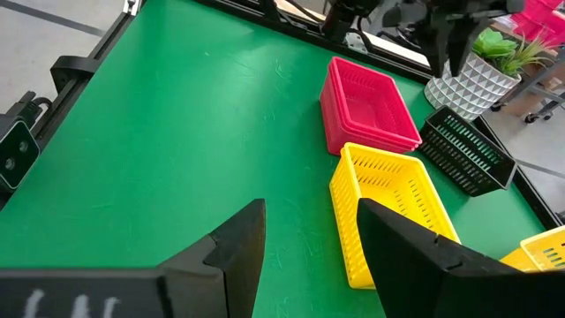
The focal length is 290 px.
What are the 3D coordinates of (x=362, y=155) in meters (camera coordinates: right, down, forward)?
(0.088, -0.005, 0.325)

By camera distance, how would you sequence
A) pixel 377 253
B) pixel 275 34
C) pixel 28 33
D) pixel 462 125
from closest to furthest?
pixel 377 253
pixel 462 125
pixel 275 34
pixel 28 33

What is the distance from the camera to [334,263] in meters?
0.29

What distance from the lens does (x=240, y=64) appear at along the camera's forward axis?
1.451 feet

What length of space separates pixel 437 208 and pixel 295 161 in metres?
0.17

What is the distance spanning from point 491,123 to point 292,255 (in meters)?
3.14

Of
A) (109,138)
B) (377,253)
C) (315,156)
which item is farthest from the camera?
(315,156)

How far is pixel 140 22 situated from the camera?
416 mm

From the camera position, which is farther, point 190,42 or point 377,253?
point 190,42

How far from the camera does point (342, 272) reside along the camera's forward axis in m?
0.28

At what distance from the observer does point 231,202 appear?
28.6 centimetres

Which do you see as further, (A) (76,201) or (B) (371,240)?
(A) (76,201)

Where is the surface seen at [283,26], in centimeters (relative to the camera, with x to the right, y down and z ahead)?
(-0.1, -25.9, 55.4)

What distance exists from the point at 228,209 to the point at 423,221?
21.5 cm

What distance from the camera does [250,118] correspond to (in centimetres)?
37.3

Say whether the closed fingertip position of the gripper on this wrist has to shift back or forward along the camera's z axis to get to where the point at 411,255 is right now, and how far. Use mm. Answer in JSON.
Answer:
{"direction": "back", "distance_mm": 40}

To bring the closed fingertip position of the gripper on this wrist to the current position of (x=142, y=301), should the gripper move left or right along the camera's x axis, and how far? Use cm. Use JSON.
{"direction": "left", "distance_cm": 2.8}

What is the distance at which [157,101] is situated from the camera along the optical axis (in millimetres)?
334

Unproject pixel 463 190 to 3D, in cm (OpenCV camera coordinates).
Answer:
(28.3, 4.7, 44.9)

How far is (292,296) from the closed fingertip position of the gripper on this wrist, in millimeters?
173

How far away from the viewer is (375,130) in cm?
34.6

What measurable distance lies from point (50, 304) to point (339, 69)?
442mm

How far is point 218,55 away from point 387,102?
0.880ft

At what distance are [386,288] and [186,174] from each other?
0.795ft

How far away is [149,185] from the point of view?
0.27 meters

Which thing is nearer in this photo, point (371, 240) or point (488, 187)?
point (371, 240)

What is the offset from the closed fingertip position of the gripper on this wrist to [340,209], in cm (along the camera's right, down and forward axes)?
(5.0, 3.5, 20.2)
